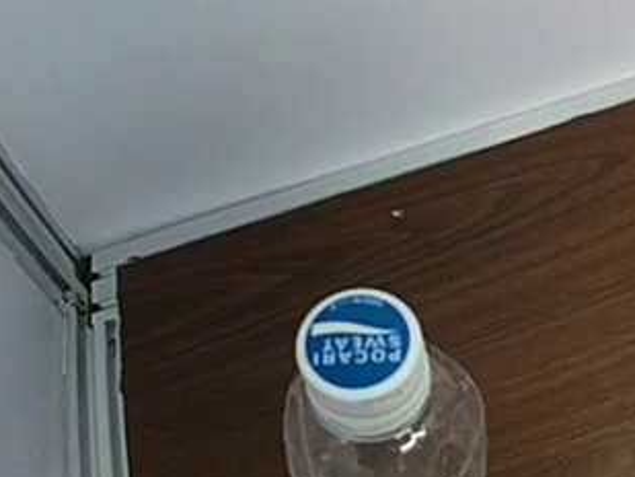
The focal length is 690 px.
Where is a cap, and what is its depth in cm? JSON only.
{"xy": [362, 360], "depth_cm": 15.3}
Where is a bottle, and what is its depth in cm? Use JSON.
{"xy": [381, 412], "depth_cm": 15.4}
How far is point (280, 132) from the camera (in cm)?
47.9
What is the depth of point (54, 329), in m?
0.469
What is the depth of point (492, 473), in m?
0.328
